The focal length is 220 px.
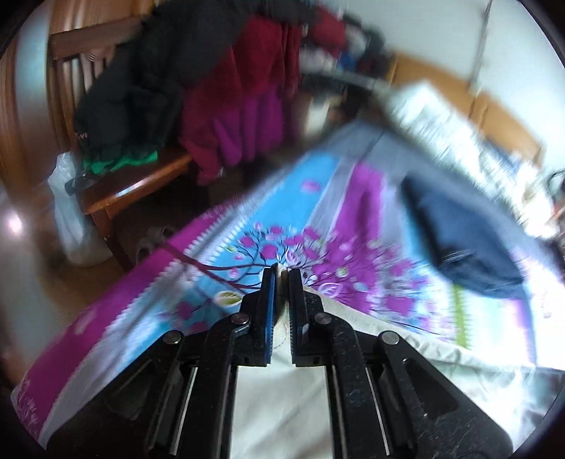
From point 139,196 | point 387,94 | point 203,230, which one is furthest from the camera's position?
point 387,94

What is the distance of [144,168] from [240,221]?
1.309 ft

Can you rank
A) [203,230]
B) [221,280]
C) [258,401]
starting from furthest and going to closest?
[203,230]
[221,280]
[258,401]

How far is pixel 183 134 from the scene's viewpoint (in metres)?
0.534

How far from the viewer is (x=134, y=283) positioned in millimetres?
189

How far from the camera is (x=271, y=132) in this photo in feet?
2.634

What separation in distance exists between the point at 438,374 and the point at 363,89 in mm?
1247

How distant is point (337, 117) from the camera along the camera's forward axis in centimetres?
102.0

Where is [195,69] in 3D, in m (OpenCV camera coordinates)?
(-0.220, -0.416, 0.428)

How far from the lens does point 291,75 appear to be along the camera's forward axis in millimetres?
705

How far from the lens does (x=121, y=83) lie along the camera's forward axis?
407 millimetres

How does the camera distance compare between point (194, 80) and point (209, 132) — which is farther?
point (209, 132)

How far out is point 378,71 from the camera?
1016 millimetres

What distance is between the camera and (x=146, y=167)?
50.0cm

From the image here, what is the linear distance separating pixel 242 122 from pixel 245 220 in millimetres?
472

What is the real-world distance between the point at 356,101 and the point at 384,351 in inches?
49.56

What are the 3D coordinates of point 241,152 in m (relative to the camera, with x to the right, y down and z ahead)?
(-0.125, -0.248, 0.687)

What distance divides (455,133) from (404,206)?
0.856 m

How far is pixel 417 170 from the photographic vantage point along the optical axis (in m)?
0.606

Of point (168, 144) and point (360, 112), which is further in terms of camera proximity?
point (360, 112)

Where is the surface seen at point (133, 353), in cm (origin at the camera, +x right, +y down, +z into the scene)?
(-12.5, 10.8, 13.1)

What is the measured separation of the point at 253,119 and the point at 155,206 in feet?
1.396
